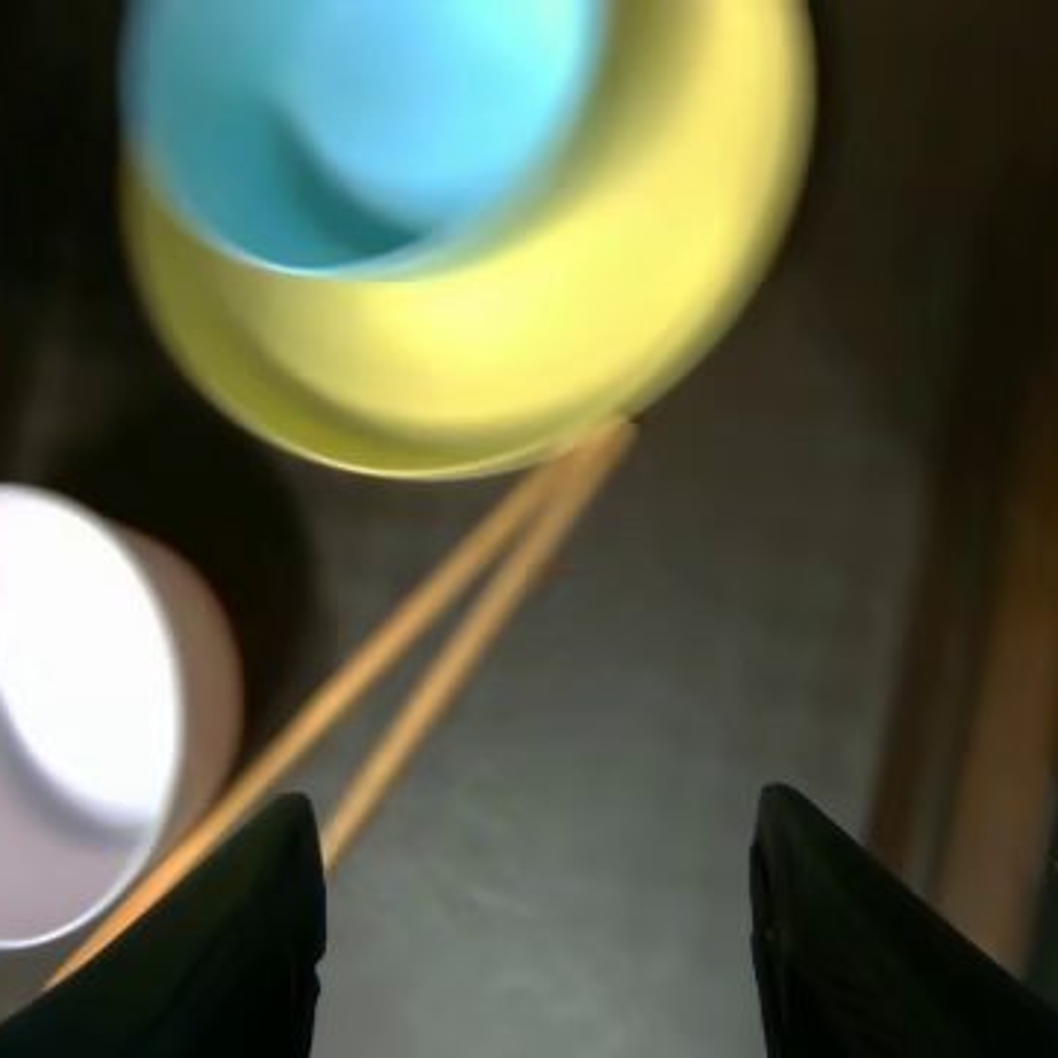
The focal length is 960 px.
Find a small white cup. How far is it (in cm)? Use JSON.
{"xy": [27, 709], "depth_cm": 29.7}
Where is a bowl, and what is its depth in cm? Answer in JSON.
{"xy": [345, 121], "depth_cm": 27.3}
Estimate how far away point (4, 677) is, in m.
0.298
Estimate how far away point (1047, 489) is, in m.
0.219
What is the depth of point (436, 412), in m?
0.261
